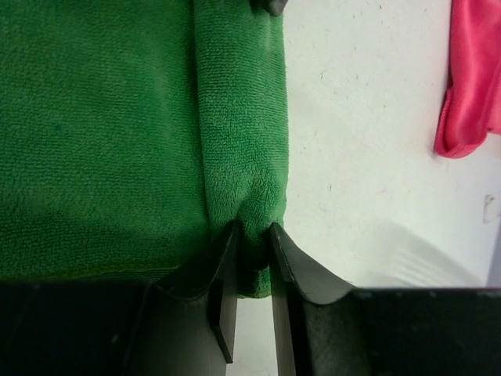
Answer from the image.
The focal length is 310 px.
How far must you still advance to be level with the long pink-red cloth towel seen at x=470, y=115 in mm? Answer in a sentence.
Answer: In the gripper's forward direction, the gap from the tips to the long pink-red cloth towel seen at x=470, y=115 measures 182 millimeters.
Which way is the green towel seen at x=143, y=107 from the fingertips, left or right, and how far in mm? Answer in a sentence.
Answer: The off-center distance of the green towel seen at x=143, y=107 from the gripper centerline is 41 millimeters to the left.
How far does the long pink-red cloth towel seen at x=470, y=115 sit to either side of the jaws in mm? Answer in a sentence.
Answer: Measured left/right from the fingertips, the long pink-red cloth towel seen at x=470, y=115 sits 223 millimeters to the right.
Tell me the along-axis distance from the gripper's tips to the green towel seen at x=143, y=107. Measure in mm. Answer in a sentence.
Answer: The gripper's remaining advance to be level with the green towel seen at x=143, y=107 is 17 millimeters.
